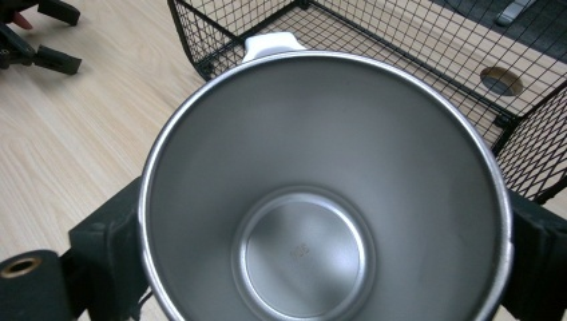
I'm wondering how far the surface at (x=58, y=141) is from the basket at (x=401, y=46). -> 16.5 inches
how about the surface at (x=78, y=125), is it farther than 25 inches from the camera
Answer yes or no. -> no
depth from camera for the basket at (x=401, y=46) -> 14.8 inches
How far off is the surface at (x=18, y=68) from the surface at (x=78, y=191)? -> 8.2 inches
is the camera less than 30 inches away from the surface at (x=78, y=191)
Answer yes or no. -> yes
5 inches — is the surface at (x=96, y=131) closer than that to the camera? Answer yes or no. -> no
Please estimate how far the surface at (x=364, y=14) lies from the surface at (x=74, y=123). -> 15.5 inches
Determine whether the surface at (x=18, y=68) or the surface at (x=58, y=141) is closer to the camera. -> the surface at (x=58, y=141)
